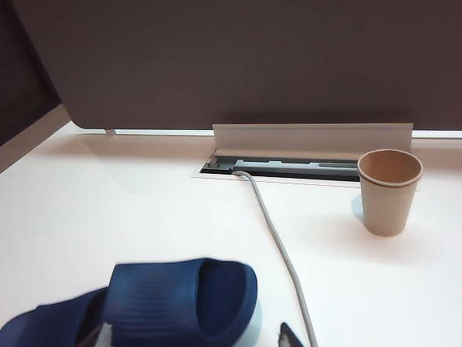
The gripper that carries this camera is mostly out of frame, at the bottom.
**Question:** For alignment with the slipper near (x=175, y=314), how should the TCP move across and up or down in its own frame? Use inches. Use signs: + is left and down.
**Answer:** (1.8, 7.8)

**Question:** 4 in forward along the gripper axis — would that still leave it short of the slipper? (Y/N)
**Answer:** Y

